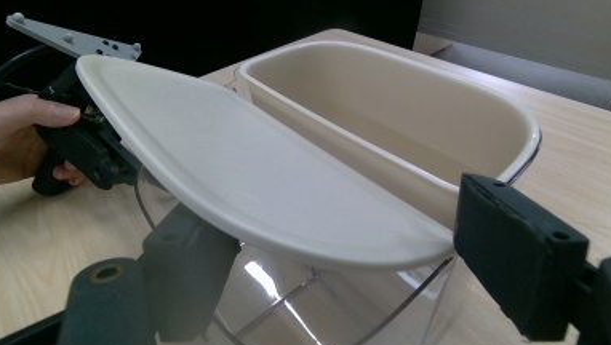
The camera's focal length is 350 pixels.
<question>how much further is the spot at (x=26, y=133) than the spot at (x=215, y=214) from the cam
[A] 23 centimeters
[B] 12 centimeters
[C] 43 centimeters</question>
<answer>A</answer>
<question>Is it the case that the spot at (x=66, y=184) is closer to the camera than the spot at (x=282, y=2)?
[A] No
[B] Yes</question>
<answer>B</answer>
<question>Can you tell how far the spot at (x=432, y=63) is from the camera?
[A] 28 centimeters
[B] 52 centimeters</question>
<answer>B</answer>
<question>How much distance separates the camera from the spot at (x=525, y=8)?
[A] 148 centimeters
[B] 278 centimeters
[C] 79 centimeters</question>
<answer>A</answer>
